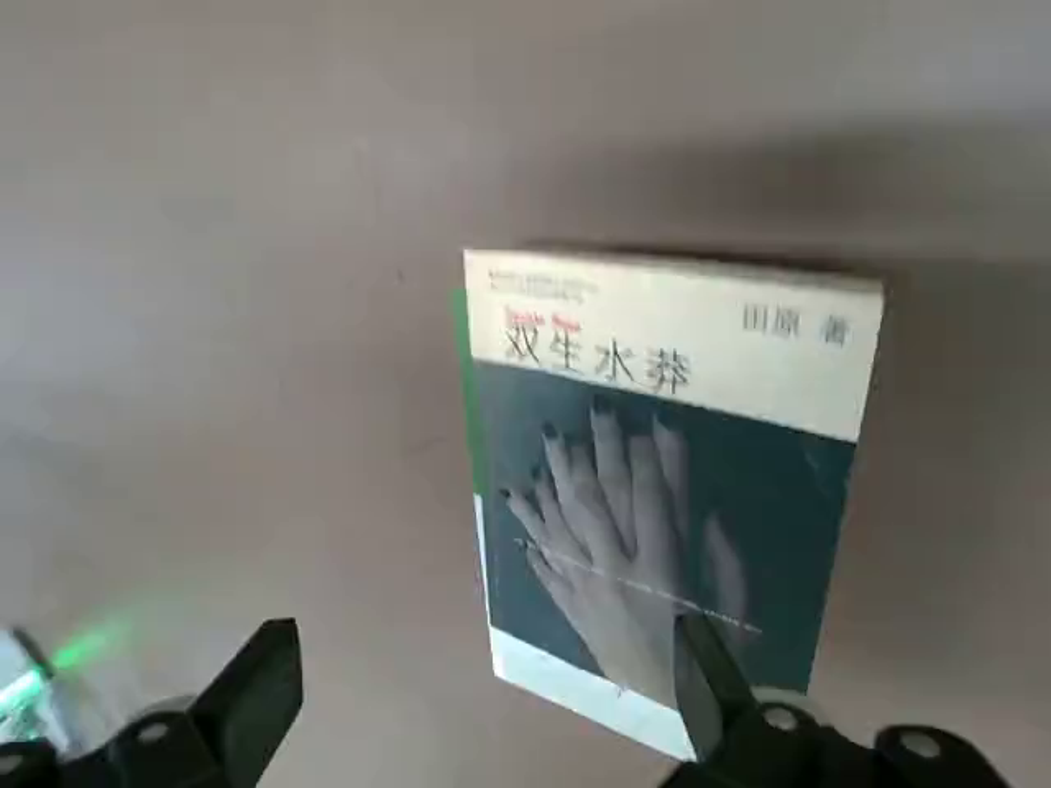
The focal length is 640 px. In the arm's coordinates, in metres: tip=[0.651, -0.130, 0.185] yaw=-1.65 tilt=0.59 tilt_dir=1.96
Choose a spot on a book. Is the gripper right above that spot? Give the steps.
Book: pixel (672, 491)
Spot straight below the gripper: (667, 435)
Error right in the image ≈ 0.003 m
Error up in the image ≈ -0.026 m
Image right, in the arm's axes = (cos(yaw), sin(yaw)) = (cos(-1.65), sin(-1.65)) = (-0.079, -0.997)
Image up, in the arm's axes = (-sin(yaw), cos(yaw)) = (0.997, -0.079)
Move = error right × image right + error up × image up = 0.003 × (-0.079, -0.997) + (-0.026) × (0.997, -0.079) = (-0.026, -0.001) m
Goal = tip + move = (0.651, -0.130) + (-0.026, -0.001) = (0.625, -0.131) m
Length of the move = √((-0.026)² + (-0.001)²) = 0.026 m
Lined up (within 0.02 m)? 0.026 ≥ 0.02, so no
